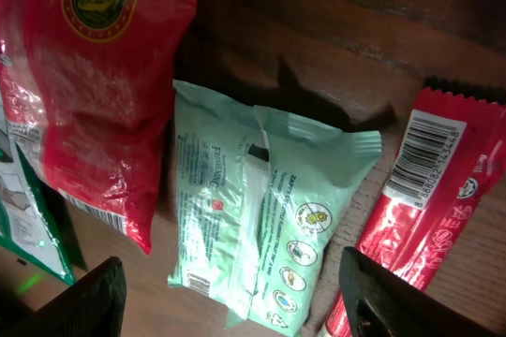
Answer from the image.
**Question:** remaining fingertip advance to the pale mint packet at <272, 168>?
A: 0.13 m B: 0.08 m C: 0.03 m D: 0.05 m
**Answer:** C: 0.03 m

**Question:** quick check: the red pouch at <449, 167> left or right of the tool tip
A: left B: right
**Answer:** B: right

**Question:** My fingers vs the pale mint packet at <272, 168>: how far apart, left to right? A rough figure will do.
**Answer:** 0.02 m right.

